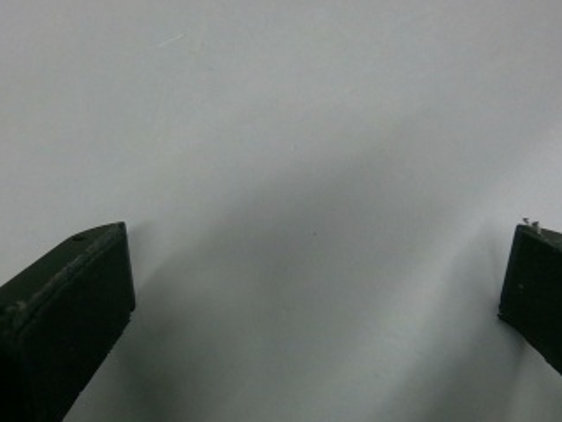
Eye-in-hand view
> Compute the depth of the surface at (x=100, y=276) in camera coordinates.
About 7.6cm.
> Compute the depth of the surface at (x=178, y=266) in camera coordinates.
About 11.1cm.
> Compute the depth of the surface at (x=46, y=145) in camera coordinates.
About 12.9cm.
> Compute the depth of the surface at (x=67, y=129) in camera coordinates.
About 13.1cm.
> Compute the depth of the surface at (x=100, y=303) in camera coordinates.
About 7.6cm.
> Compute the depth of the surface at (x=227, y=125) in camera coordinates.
About 13.1cm.
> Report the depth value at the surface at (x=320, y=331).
About 10.3cm.
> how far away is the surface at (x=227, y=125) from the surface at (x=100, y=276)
About 7.1cm.
